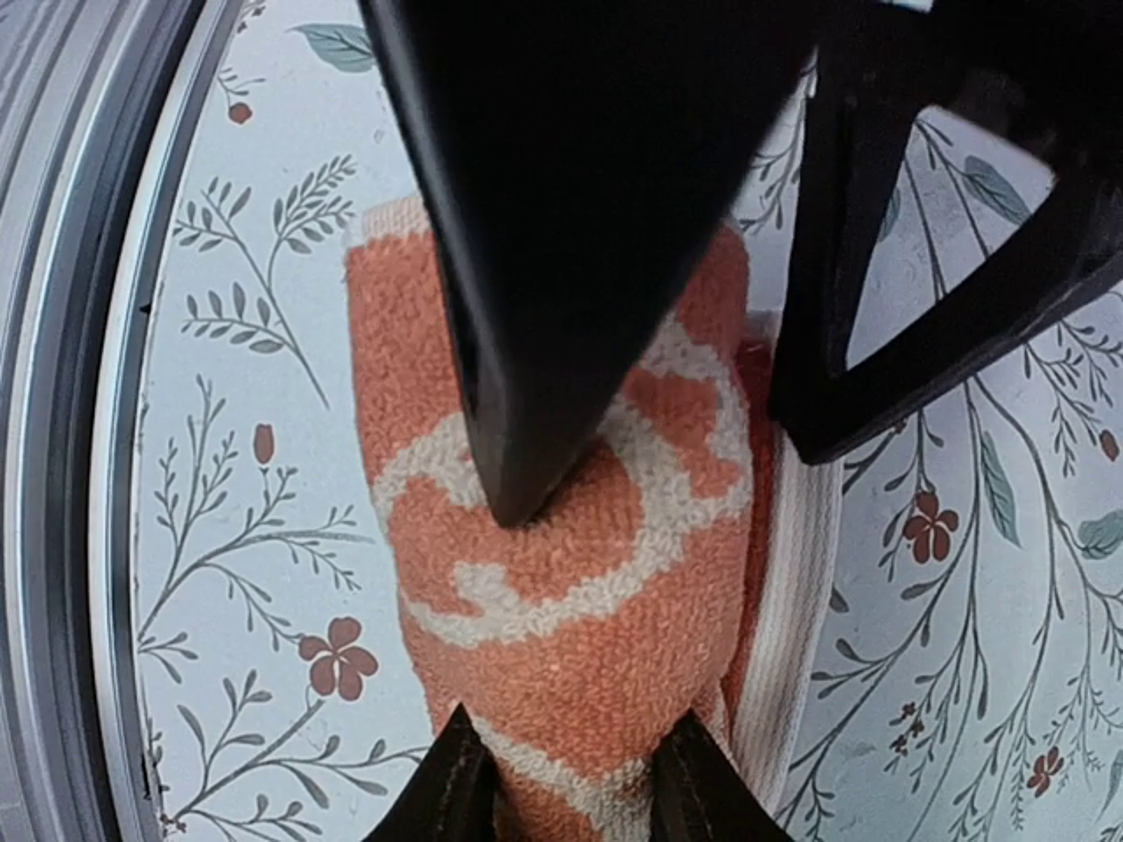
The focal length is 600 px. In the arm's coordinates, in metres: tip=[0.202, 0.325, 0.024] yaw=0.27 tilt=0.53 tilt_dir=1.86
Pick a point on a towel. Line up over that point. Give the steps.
Towel: pixel (606, 618)
Going straight down, the gripper lands at: (572, 722)
Gap right in the image: about 0.005 m
Gap up in the image: about 0.027 m
Image right, in the arm's axes = (cos(yaw), sin(yaw)) = (cos(0.27), sin(0.27)) = (0.964, 0.267)
Image up, in the arm's axes = (-sin(yaw), cos(yaw)) = (-0.267, 0.964)
Move = gap right * image right + gap up * image up = 0.005 * (0.964, 0.267) + 0.027 * (-0.267, 0.964) = (-0.002, 0.027) m
Goal = tip + move = (0.202, 0.325) + (-0.002, 0.027) = (0.200, 0.352) m
Distance to move = sqrt((-0.002)^2 + 0.027^2) = 0.027 m
Lined up already (within 0.02 m)? 0.027 >= 0.02, so no
